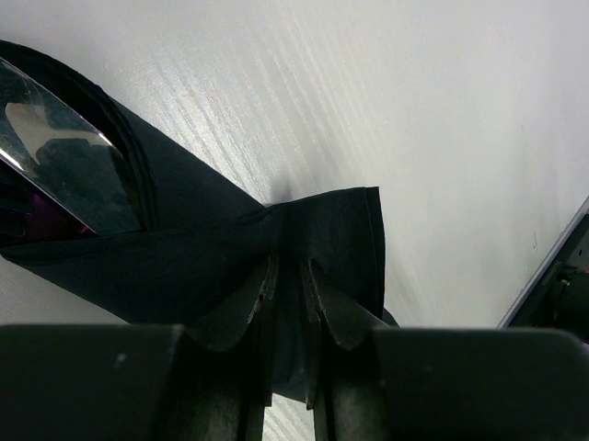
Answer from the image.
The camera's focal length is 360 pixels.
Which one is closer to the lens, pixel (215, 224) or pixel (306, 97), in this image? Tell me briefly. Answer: Closer: pixel (215, 224)
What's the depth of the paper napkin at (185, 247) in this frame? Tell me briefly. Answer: It's about 12.3 cm away.
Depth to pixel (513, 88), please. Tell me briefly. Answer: It's about 25.2 cm away.
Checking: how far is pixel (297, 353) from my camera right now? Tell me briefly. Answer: Approximately 14.8 cm.
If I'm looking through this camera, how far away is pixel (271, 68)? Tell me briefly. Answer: Looks like 14.3 cm.
